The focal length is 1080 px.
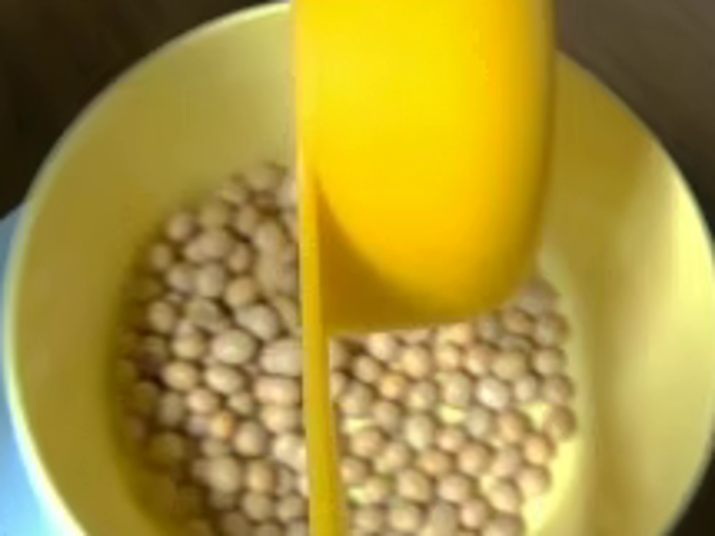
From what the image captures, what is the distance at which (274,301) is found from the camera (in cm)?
21.3

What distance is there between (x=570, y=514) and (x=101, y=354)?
9.2cm

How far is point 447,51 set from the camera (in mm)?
119

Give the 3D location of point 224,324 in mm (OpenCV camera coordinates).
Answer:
(-26, 11, 210)

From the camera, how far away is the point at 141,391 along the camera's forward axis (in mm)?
205

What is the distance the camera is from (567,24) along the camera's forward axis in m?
0.305

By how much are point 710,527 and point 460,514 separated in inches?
3.19

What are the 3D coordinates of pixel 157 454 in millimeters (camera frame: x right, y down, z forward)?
(-38, 35, 202)

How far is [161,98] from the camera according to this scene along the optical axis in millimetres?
197

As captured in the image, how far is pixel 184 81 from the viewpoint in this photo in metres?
0.199

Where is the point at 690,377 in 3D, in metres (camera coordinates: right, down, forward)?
(0.055, 0.019, 0.181)

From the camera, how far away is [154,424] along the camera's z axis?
0.667ft

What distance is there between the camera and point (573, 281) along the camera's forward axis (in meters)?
0.217

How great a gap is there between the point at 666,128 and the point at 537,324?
10.0 cm

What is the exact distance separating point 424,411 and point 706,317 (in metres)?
0.057

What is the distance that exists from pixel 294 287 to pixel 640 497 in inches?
3.04

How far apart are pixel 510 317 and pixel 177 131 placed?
0.247 ft

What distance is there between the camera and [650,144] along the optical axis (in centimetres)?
19.1

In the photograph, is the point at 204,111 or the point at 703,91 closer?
the point at 204,111
